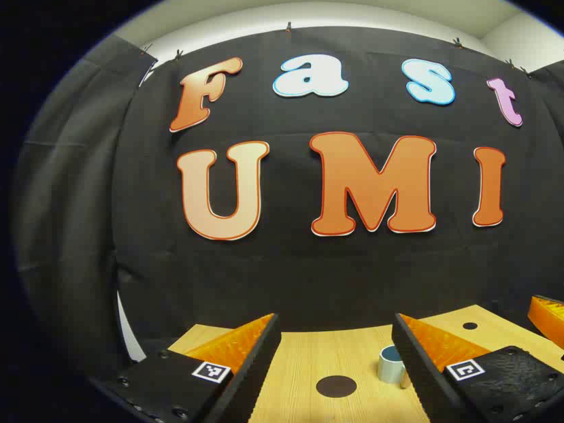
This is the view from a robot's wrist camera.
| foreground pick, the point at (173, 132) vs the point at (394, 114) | point at (394, 114) |
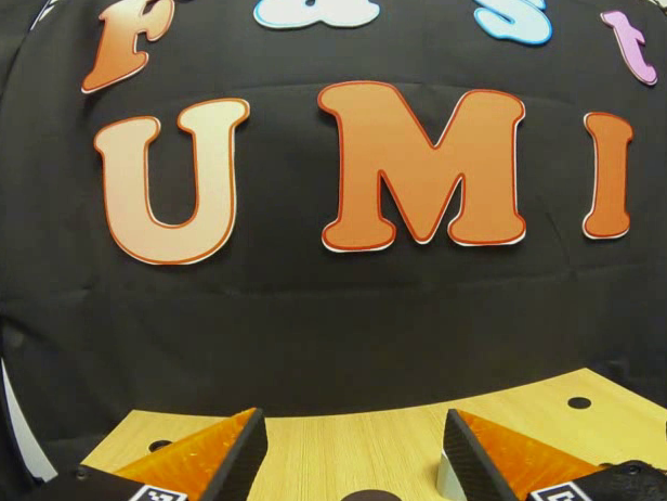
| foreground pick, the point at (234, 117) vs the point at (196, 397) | point at (234, 117) |
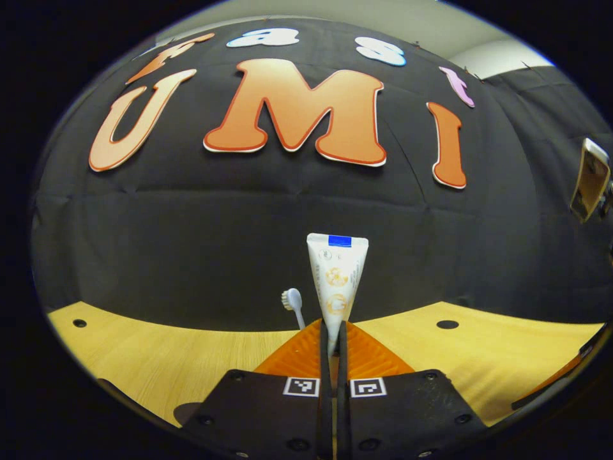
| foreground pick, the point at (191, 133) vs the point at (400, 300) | point at (191, 133) |
